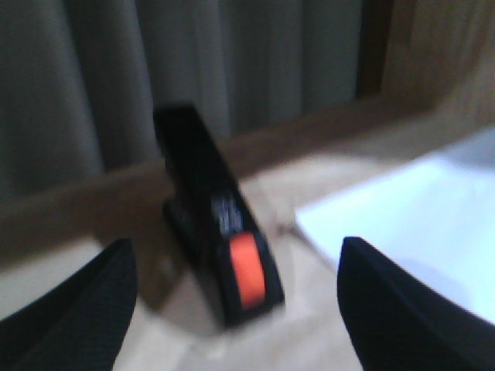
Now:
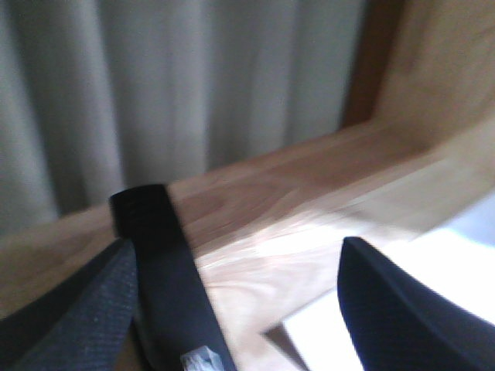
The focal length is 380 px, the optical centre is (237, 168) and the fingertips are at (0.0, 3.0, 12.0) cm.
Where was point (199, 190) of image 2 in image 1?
[226, 148]
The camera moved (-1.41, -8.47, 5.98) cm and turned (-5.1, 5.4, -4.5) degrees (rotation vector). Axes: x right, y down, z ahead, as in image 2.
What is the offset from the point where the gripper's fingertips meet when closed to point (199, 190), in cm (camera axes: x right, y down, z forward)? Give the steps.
Match in image 1: (226, 148)
Lens distortion: small
With the camera's turn undone = (226, 148) rotated by (5.1, -5.4, 4.5) degrees = (193, 111)
Disparity in y = 111 - 190 = -79 px
Pixels from centre = 111 - 168 = -57 px
Depth = (focal length × move down - pixels from centre × move ahead) / disparity = (380 × (-8.47) - (-57) × 5.98) / (-79) = (-3218.6 - (-340.86)) / (-79) = -2877.74 / (-79) = 36.4 cm
Right of the camera = (x - centre x) × depth / focal length = (199 - 237) × 36.4 / 380 = -3.6 cm
Down from the camera = (y - centre y) × depth / focal length = (190 - 168) × 36.4 / 380 = 2.1 cm
From the fingertips = (right, down, depth) - fingertips = (-3.6, 2.1, 36.4) - (0.0, 3.0, 12.0) = (-3.6, -0.9, 24.4) cm
Between the fingers? no
